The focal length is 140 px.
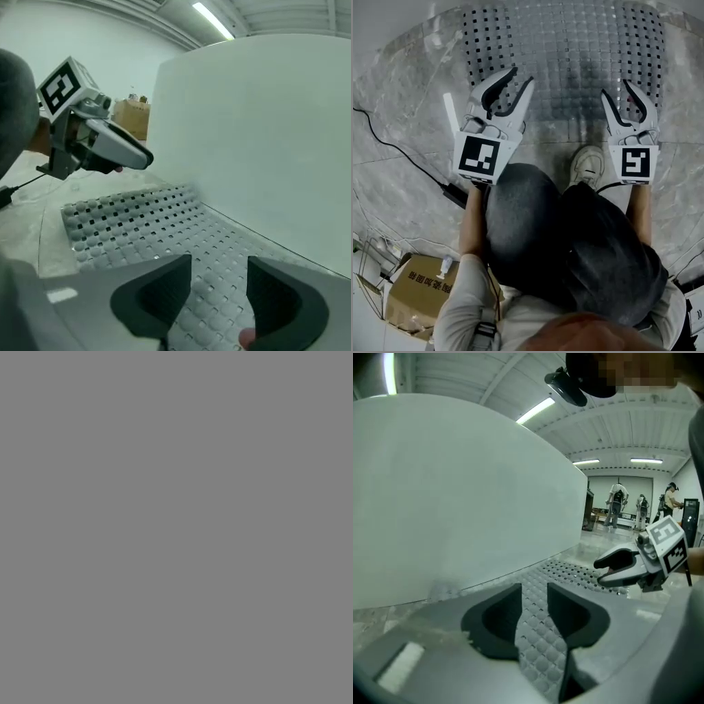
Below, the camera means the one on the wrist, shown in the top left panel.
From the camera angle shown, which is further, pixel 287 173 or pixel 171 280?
pixel 287 173

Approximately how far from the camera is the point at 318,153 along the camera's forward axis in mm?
180

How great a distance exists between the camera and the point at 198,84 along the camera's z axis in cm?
42.2

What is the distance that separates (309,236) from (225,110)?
15.45 inches

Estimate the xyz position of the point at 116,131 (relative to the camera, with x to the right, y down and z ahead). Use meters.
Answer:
(-0.103, -0.074, 0.240)

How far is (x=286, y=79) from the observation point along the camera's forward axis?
215 millimetres

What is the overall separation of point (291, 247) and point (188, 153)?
42.6cm

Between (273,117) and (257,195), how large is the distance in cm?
19.4

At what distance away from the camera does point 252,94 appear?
287 millimetres

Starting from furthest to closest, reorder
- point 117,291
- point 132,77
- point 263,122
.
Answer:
point 132,77 → point 263,122 → point 117,291

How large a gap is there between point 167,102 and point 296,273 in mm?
643

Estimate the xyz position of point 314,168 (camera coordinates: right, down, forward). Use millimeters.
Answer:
(275, -23, 188)

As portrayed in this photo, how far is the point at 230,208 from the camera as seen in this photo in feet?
1.194

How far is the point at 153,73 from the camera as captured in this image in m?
2.466

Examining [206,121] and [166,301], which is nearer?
[166,301]

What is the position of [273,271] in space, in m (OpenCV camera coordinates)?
(0.049, 0.052, 0.050)

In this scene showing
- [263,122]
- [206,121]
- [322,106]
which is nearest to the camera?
[322,106]

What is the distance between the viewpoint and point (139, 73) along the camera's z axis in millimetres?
2391

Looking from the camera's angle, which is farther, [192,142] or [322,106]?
[192,142]

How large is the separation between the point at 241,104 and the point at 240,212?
0.295 meters

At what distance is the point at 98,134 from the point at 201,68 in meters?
0.421

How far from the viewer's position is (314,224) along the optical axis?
185 millimetres

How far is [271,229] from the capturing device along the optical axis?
0.264 meters
